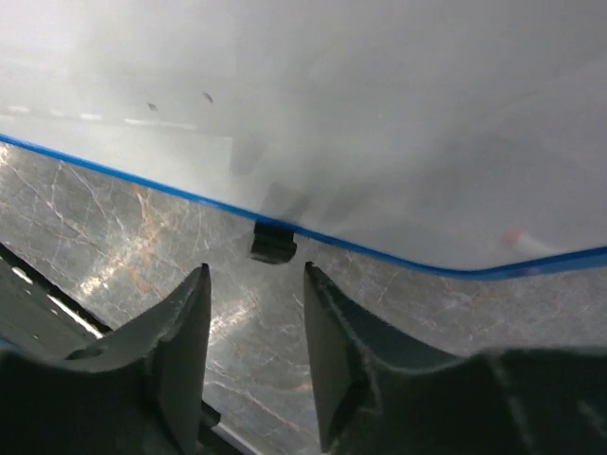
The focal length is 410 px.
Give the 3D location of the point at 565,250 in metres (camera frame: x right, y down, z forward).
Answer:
(0.091, 0.008, 0.153)

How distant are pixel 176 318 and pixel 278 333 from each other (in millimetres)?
107

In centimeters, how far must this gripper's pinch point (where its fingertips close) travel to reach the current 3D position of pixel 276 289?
3.0

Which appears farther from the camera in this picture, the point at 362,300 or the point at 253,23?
the point at 362,300

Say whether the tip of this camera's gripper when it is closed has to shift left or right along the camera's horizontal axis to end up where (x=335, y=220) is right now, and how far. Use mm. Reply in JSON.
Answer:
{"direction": "right", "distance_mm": 28}

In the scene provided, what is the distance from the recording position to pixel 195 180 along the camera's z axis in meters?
0.15

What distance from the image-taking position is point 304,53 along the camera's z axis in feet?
0.42

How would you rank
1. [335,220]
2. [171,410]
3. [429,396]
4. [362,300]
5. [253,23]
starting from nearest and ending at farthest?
[429,396] < [171,410] < [253,23] < [335,220] < [362,300]

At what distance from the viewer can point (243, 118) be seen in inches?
5.47

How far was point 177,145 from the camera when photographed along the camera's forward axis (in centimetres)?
14.4

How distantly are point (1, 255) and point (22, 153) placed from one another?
64 millimetres

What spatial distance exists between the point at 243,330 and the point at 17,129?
12.7 cm

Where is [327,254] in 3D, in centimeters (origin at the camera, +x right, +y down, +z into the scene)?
(0.9, 1.1, 16.3)

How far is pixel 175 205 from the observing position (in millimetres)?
157

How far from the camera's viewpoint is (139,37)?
12.6 centimetres

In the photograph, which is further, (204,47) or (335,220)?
(335,220)

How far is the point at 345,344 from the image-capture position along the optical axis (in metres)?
0.08

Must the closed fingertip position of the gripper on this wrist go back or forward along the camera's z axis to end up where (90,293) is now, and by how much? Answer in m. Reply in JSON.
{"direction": "forward", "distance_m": 0.042}

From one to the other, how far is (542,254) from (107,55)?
16.6cm

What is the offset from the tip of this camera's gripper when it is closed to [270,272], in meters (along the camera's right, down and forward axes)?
(0.003, 0.002, 0.023)

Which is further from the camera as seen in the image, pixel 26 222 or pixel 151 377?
pixel 26 222

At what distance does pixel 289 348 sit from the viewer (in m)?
0.20

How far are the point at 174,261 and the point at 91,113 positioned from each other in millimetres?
68

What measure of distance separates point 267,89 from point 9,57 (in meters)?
0.09

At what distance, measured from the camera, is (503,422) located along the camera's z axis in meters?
0.03

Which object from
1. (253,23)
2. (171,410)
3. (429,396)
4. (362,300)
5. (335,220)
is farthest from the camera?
(362,300)

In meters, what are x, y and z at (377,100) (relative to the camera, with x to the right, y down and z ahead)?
(0.023, -0.040, 0.133)
